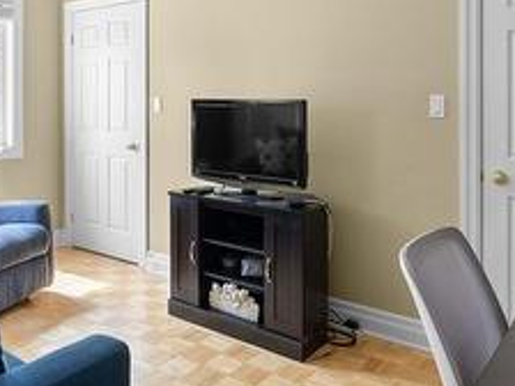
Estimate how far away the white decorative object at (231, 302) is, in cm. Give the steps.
Endpoints: (208, 291), (260, 309)
Actual size ≈ 28.6 cm
Apparent size = √((260 - 208)² + (309 - 291)²) = 55 px
Focal length ≈ 550 px
Distance from the camera = focal length · actual size / apparent size = 550 · 28.6 / 55 = 286.0 cm
